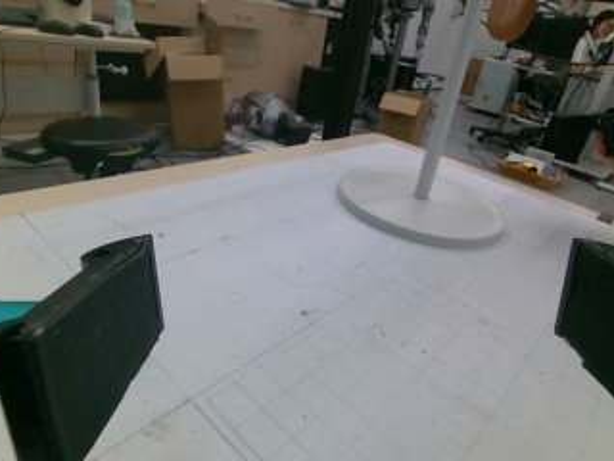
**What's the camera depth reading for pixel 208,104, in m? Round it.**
Seen from the camera, pixel 208,104 lies at a depth of 2.3m.

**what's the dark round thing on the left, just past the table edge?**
It's a stool with a round black seat.

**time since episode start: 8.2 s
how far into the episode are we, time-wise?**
We're 8.2 s into the episode.

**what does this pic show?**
A wrist-camera view of a white tabletop with pencilled grid lines and a round-based pole on it, with a cluttered lab behind.

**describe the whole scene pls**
Two black gripper fingers frame a white, line-marked table that has a pale pole on a round base standing on it. Behind it is a busy lab with cardboard boxes, a black stool, cabinets and assorted equipment on the floor. A person is partly visible at the upper right.

